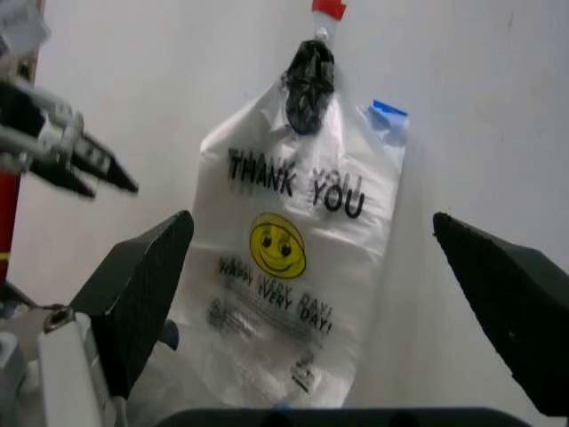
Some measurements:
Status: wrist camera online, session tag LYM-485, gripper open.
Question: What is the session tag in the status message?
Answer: LYM-485

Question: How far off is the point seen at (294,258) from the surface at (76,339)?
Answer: approximately 37.9 centimeters

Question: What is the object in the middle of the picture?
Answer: A white plastic bag

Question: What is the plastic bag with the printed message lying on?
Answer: It is lying on a white surface.

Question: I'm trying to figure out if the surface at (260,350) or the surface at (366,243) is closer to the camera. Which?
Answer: the surface at (366,243)

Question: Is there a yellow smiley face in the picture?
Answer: Yes, there is a yellow smiley face.

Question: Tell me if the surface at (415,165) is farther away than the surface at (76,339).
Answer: yep

